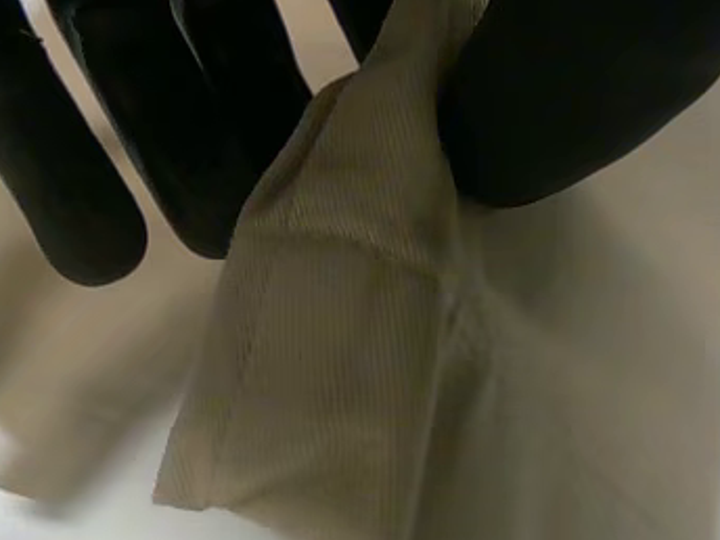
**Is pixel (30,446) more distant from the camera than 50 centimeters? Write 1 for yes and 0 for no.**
0

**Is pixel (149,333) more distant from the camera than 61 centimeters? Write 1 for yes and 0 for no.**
0

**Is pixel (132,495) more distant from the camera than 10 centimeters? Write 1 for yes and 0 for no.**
1

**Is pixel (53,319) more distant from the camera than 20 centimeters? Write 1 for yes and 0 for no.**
1

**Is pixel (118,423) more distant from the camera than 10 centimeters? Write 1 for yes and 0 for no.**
1

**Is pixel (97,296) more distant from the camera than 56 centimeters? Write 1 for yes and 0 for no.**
0

